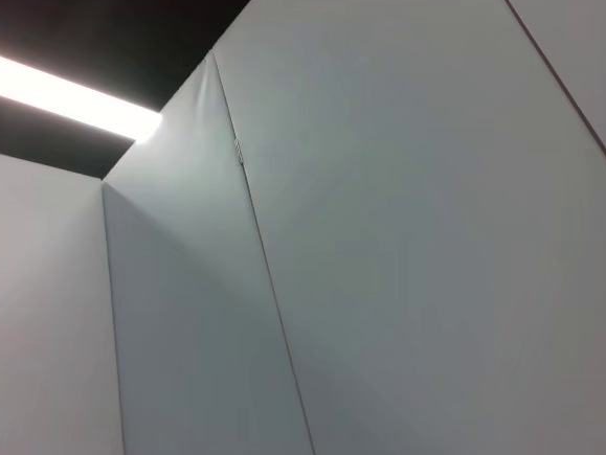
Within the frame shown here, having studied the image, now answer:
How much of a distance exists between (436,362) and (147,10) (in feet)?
8.450

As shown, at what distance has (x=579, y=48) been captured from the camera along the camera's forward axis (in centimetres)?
55.9

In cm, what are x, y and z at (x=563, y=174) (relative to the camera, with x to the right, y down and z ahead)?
(22.2, -4.5, 54.4)

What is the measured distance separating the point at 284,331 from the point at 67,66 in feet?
8.703

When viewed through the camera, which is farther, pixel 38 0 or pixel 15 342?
pixel 38 0

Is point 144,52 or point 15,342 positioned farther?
point 144,52

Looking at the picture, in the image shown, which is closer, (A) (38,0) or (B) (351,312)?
(B) (351,312)

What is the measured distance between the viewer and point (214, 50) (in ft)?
3.368

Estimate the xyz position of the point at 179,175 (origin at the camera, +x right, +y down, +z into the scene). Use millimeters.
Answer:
(-199, -84, 1020)

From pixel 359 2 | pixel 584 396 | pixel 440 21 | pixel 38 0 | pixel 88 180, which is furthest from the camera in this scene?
pixel 38 0

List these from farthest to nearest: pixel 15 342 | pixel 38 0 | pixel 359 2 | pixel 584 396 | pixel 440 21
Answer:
1. pixel 38 0
2. pixel 15 342
3. pixel 359 2
4. pixel 440 21
5. pixel 584 396

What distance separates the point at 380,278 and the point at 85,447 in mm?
548

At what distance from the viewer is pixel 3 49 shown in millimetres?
2793

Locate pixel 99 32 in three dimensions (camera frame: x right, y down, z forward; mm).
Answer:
(-906, -870, 2847)

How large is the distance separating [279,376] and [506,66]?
1.378 feet

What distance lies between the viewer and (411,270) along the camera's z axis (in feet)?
2.092

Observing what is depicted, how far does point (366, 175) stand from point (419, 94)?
0.103m

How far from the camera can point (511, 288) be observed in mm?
556

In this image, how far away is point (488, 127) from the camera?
607 millimetres

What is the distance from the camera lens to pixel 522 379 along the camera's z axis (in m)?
0.532

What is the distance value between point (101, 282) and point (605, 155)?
2.792ft

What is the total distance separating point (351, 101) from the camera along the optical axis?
75.7 cm

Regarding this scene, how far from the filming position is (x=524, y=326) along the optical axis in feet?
1.773
